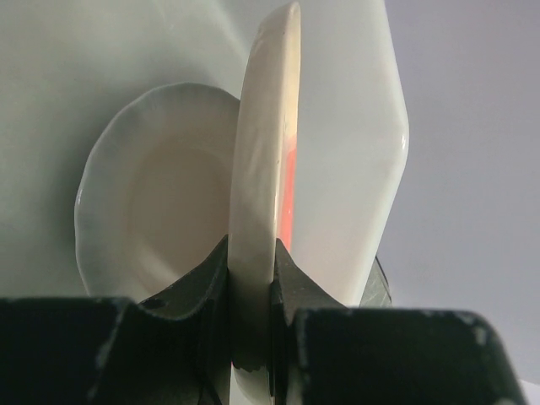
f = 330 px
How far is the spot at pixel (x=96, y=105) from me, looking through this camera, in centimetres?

~21 centimetres

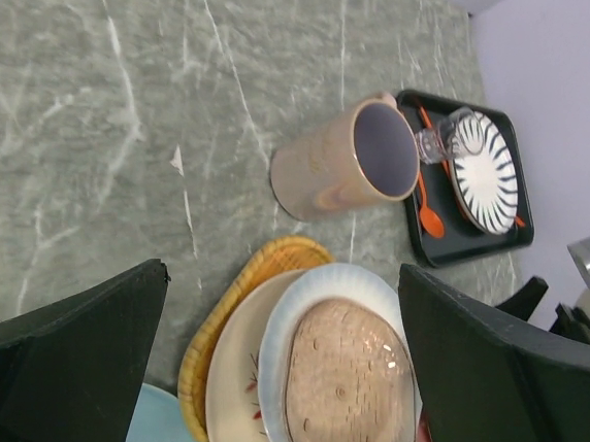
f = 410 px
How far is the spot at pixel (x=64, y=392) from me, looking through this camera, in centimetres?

~9 centimetres

